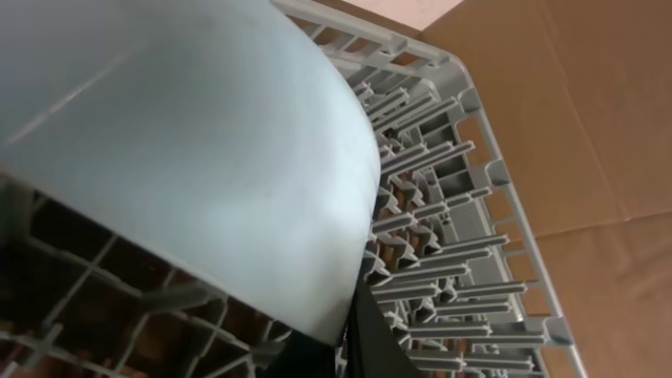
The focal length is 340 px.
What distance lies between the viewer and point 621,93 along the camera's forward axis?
1.461 feet

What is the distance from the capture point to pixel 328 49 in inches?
11.75

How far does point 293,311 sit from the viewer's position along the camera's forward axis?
0.077 meters

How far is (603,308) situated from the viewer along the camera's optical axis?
1.609 ft

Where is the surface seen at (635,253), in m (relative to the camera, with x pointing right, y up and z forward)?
(0.412, -0.090, 0.459)

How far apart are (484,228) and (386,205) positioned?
147mm

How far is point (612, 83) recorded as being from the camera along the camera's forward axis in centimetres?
45.0

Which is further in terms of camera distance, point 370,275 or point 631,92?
point 631,92

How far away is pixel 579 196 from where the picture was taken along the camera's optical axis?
1.616ft

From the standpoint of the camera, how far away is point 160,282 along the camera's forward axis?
196 millimetres

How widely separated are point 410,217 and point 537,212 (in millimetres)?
388

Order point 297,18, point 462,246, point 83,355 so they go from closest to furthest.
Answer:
point 83,355 < point 297,18 < point 462,246

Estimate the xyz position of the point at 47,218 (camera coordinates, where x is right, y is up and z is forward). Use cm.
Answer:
(-14.3, -1.6, 16.9)

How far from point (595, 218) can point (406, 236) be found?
32.6 cm

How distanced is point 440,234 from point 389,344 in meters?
0.375

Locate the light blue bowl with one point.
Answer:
[190, 138]

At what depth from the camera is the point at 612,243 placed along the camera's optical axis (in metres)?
0.474

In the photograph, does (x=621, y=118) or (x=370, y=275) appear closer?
(x=370, y=275)
